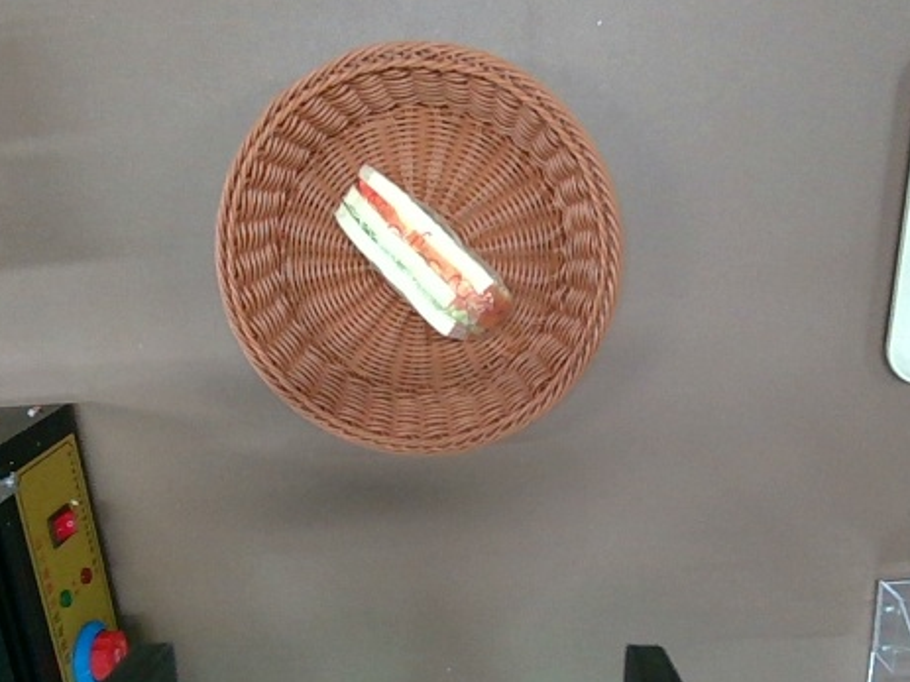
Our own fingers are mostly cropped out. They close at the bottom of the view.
Question: how far is the sandwich at column 423, row 256 off the gripper line vertically in the hand cam
A: 3.8 inches down
B: 3.8 inches up
Answer: B

Question: From the tips of the fingers, how far forward along the approach axis is the sandwich at column 423, row 256?
A: 22.0 inches
B: 14.4 inches
Answer: B

